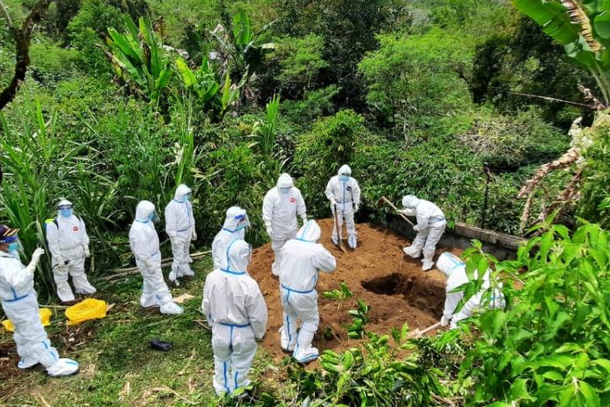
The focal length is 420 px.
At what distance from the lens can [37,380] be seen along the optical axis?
177 inches

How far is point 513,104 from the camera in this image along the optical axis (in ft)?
37.8

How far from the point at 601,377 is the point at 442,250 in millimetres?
6027

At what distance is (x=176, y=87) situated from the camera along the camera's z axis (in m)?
8.81

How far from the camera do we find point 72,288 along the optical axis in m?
6.20

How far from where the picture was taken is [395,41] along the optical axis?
983cm

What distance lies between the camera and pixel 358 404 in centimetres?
193

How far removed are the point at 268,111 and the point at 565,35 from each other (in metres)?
5.06

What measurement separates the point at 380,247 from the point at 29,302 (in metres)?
5.29

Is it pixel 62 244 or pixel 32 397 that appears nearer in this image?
pixel 32 397

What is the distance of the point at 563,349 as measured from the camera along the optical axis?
1.33m

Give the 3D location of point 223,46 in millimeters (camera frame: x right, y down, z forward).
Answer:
(-2258, -4343, 10891)

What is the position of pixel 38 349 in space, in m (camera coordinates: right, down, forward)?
(-2.93, 1.57, 4.53)

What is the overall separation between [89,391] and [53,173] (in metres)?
3.07

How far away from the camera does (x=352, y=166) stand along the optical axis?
789 cm

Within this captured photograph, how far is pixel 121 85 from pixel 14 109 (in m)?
3.93

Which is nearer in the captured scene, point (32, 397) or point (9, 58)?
point (32, 397)

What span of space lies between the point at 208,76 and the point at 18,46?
4999 millimetres

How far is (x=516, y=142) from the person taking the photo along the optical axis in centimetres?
931

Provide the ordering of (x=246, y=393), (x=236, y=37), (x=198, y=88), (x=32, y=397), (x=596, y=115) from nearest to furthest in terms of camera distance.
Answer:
1. (x=246, y=393)
2. (x=32, y=397)
3. (x=596, y=115)
4. (x=198, y=88)
5. (x=236, y=37)

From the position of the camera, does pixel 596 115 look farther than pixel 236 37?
No

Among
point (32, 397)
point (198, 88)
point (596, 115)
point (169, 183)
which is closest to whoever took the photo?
point (32, 397)

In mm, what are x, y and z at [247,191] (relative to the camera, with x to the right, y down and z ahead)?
(-1101, -251, 7744)
